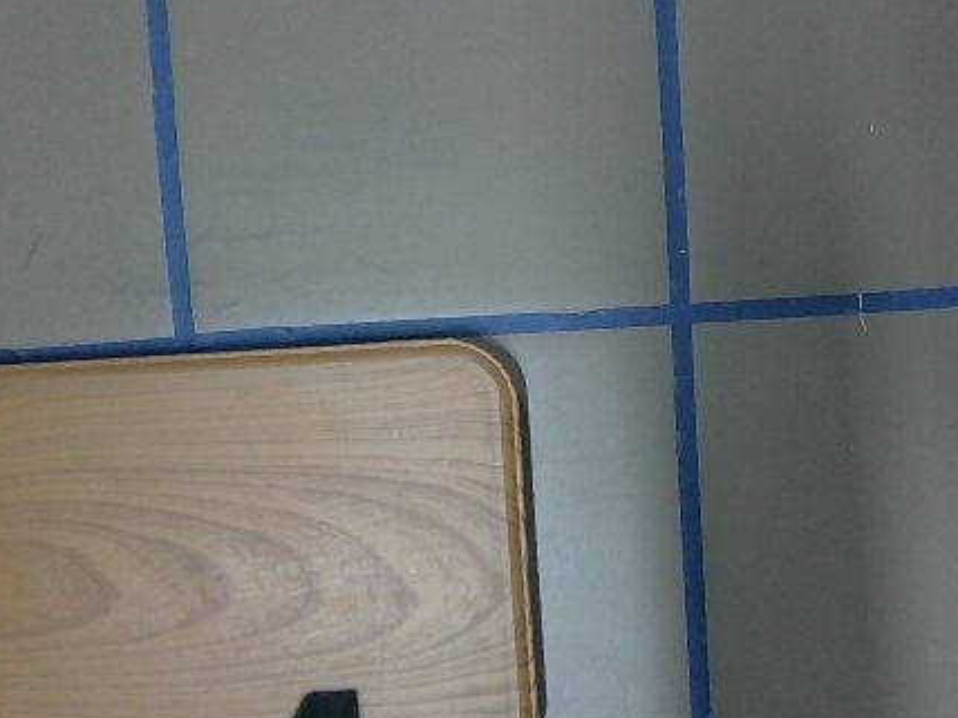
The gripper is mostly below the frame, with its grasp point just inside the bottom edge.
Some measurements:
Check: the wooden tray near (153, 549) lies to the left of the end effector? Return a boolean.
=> True
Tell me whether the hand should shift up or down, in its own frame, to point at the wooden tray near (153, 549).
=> Down.
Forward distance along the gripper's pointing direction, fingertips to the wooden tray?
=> 347 mm.
